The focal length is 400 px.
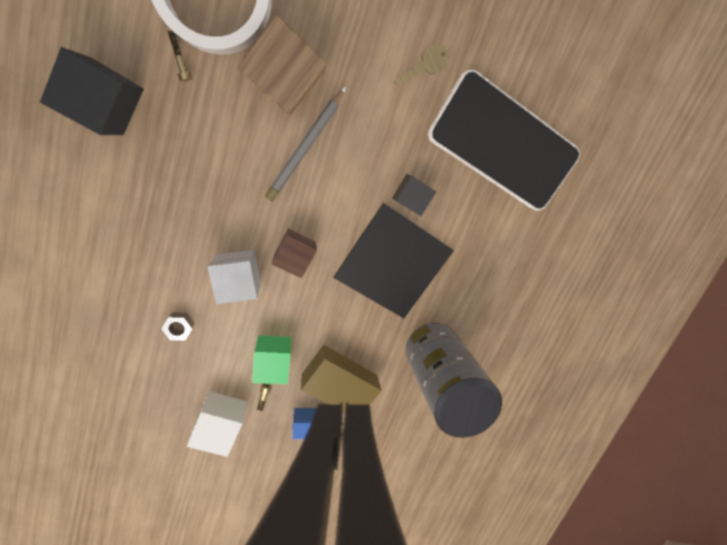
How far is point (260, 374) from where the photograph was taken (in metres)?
0.42

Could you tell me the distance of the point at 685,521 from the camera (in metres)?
1.73

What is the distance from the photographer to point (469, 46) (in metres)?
0.38

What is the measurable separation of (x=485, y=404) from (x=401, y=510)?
0.965 ft

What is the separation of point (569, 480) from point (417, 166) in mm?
515

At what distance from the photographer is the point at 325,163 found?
0.40 meters

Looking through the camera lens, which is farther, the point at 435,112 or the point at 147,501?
the point at 147,501

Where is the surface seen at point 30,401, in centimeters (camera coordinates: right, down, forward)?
(-36.3, 14.0, 43.7)

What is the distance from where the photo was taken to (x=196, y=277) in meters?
0.42

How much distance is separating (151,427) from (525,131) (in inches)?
20.69

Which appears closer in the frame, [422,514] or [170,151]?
[170,151]

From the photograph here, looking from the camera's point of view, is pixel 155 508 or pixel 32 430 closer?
pixel 32 430

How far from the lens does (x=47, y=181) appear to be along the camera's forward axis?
37.0cm

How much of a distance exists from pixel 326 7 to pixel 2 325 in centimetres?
44.3

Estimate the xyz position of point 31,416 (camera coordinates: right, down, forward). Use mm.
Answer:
(-366, 159, 443)

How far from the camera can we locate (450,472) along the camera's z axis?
21.82 inches

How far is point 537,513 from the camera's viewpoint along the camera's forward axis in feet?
1.99
